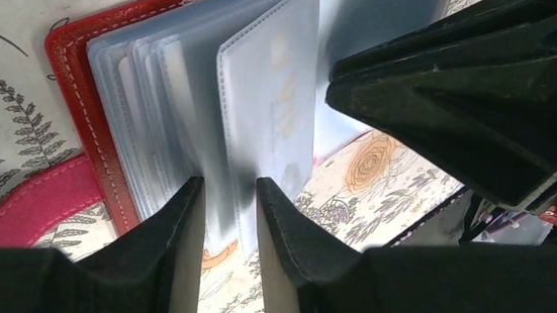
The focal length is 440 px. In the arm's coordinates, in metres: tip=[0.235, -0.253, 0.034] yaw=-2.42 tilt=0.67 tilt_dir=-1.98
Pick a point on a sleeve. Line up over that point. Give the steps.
Sleeve: pixel (274, 81)
Going straight down, the gripper lands at: (231, 180)
Error right in the picture ≈ 0.019 m
Error up in the picture ≈ 0.031 m
Picture right, in the arm's axes = (cos(yaw), sin(yaw)) = (cos(-2.42), sin(-2.42)) = (-0.751, -0.661)
Picture up, in the arm's axes = (-sin(yaw), cos(yaw)) = (0.661, -0.751)
Move = error right × picture right + error up × picture up = 0.019 × (-0.751, -0.661) + 0.031 × (0.661, -0.751) = (0.006, -0.036) m
Goal = tip + move = (0.235, -0.253) + (0.006, -0.036) = (0.241, -0.289) m
Length of the move = √(0.006² + (-0.036)²) = 0.036 m
Lined up already (within 0.02 m)? 0.036 ≥ 0.02, so no
